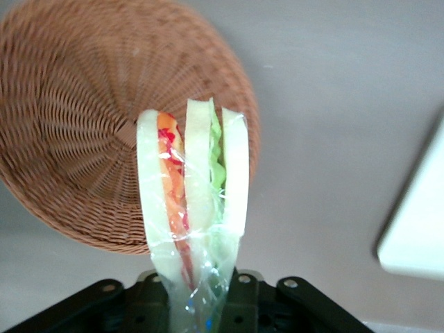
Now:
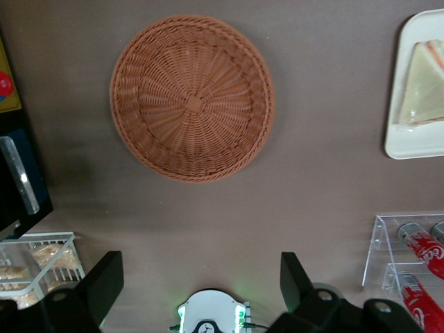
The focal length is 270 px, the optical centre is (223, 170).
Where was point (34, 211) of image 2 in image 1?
out of view
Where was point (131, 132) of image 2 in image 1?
[10, 155]
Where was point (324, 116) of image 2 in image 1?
[316, 195]
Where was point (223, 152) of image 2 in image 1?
hidden
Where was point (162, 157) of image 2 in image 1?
[63, 201]
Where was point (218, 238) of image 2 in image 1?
hidden
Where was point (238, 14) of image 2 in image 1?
[231, 15]
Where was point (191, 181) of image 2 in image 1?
[101, 250]
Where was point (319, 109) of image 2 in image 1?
[313, 185]
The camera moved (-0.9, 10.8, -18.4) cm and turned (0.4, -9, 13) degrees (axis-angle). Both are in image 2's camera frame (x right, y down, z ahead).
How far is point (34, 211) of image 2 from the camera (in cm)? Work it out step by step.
Match in image 1: out of view, so can't triangulate
Depth ≈ 50.9 cm
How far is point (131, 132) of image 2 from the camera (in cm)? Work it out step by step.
Match in image 1: (10, 155)
Lens distortion: small
Corrected for the turn = (10, 155) rotated by (-0.4, 9, -13) degrees = (73, 197)
Disparity in y = 197 − 132 = 65 px
Pixels from centre = 197 − 170 = 27 px
Depth = (focal length × move down − pixels from centre × move ahead) / disparity = (270 × 10.8 − 27 × (-18.4)) / 65 = (2916 − (-496.8)) / 65 = 3412.8 / 65 = 52.5 cm
